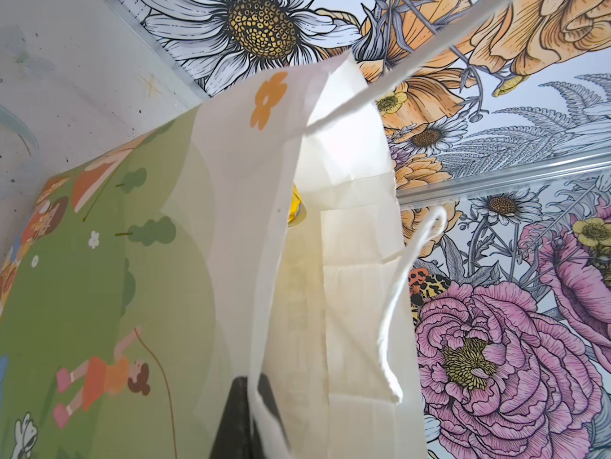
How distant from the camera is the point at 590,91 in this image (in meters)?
0.58

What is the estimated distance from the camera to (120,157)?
15.2 cm

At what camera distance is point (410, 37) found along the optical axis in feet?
1.48

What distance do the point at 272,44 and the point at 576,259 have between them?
27.95 inches

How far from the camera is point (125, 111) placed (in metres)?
0.32

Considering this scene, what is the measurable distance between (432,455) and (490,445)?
0.361 ft

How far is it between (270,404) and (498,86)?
621 millimetres

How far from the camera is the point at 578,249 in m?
0.72

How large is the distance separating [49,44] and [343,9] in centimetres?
34.5

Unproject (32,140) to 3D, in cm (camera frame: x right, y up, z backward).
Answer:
(-23.9, 7.2, -22.4)

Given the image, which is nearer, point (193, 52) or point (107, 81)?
point (107, 81)

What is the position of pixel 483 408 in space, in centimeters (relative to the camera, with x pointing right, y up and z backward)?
(34.9, -33.8, -69.8)

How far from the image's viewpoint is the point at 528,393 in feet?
2.23

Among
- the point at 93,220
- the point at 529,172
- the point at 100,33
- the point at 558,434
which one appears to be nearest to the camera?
the point at 93,220

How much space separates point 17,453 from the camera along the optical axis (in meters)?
0.12

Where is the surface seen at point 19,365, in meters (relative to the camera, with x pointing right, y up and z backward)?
(-0.146, -0.066, -0.132)

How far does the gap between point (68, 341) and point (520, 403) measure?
2.641ft

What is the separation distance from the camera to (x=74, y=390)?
11.2 cm

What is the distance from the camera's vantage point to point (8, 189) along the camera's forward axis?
204 mm

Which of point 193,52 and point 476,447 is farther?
point 476,447

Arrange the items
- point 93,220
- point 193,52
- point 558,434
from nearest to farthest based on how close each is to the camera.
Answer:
point 93,220 < point 193,52 < point 558,434

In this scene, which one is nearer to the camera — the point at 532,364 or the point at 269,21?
the point at 269,21

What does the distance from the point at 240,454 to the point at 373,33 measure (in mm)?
491
